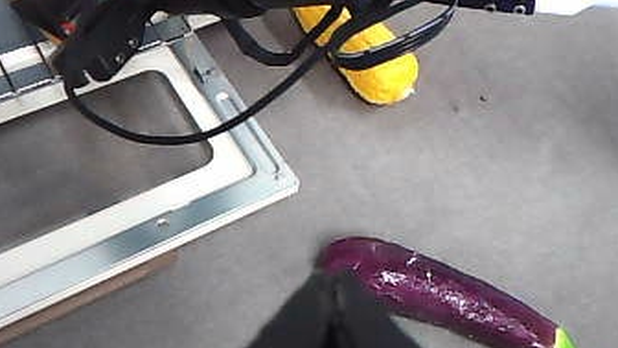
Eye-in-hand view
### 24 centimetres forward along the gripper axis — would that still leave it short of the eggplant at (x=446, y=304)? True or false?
True

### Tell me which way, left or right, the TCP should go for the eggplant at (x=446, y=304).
Going by the photo, right.

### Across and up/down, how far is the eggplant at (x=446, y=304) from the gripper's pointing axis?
Shift 6.6 centimetres to the right and 19.6 centimetres down.

